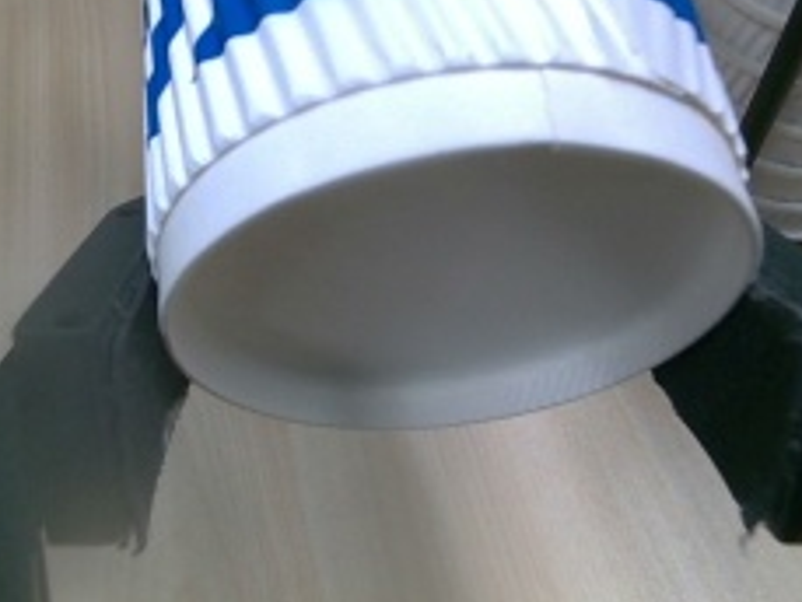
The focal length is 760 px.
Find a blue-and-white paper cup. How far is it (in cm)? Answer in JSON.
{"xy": [457, 236], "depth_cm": 6.8}
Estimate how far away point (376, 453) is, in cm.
21.3
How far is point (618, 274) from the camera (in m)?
0.077
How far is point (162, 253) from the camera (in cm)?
6.7
